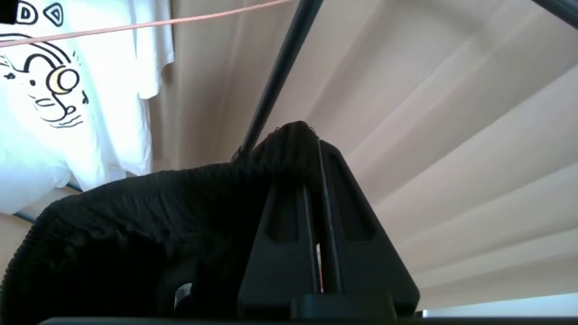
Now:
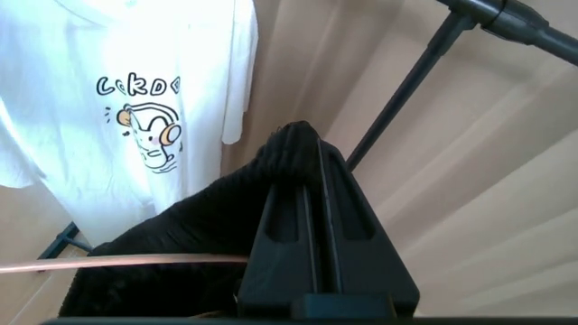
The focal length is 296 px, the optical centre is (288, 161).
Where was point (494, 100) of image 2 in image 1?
[442, 59]
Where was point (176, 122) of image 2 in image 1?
[68, 65]
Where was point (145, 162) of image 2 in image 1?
[38, 113]
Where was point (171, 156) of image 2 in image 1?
[71, 108]
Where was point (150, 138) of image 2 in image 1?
[32, 82]
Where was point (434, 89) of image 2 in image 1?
[378, 44]
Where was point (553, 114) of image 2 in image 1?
[504, 78]
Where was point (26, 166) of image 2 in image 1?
out of view
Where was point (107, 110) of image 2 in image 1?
out of view
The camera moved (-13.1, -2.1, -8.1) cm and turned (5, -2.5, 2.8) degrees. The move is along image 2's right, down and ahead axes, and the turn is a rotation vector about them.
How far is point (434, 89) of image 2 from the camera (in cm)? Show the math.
In image 1: (378, 44)
Lens distortion: small
Corrected for the turn = (378, 44) rotated by (-5, 2.5, -2.8) degrees = (384, 67)
Shift in x = 384 - 434 = -50 px
Pixels from centre = 384 - 288 = 96 px
Depth = (focal length * move right - pixels from centre * move ahead) / shift = (296 * (-13.1) - 96 * (-8.1)) / (-50) = (-3877.6 - (-777.6)) / (-50) = -3100 / (-50) = 62.0 cm
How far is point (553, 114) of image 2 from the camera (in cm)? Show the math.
In image 1: (504, 78)
Lens distortion: small
Corrected for the turn = (504, 78) rotated by (-5, 2.5, -2.8) degrees = (516, 92)
Shift in x = 516 - 553 = -37 px
Pixels from centre = 516 - 288 = 228 px
Depth = (focal length * move right - pixels from centre * move ahead) / shift = (296 * (-13.1) - 228 * (-8.1)) / (-37) = (-3877.6 - (-1846.8)) / (-37) = -2030.8 / (-37) = 54.9 cm
